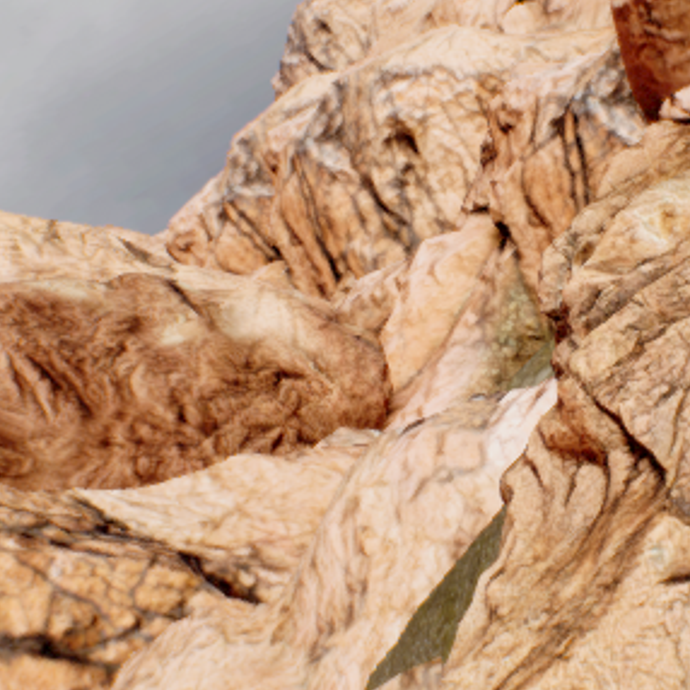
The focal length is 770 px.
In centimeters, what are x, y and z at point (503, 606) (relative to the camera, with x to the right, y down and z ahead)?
(178, 286, 837)

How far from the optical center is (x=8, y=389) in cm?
2246

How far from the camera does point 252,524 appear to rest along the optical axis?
73.6 feet

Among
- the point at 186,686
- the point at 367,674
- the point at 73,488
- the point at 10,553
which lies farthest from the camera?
the point at 73,488

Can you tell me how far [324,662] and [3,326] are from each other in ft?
49.3

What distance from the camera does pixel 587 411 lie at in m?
7.54

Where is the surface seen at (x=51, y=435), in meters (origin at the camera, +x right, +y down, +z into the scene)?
(-7.41, 2.33, 22.49)

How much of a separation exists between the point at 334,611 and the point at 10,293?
1582 centimetres

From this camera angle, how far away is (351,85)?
4825 centimetres

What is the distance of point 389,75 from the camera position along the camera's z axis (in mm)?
45593

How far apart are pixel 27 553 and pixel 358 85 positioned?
1422 inches

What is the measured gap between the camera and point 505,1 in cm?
5697

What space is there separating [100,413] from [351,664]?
43.8 ft

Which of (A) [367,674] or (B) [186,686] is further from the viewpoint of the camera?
(B) [186,686]

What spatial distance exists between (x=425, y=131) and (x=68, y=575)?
1297 inches

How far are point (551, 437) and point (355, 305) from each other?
1173 inches

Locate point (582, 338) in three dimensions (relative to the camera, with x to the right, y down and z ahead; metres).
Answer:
(2.55, -0.07, 7.87)

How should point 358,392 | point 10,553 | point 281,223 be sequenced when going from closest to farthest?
point 10,553
point 358,392
point 281,223

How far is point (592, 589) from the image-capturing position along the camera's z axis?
690 cm

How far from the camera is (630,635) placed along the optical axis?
6234mm

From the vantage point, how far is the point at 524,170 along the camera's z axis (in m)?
28.0
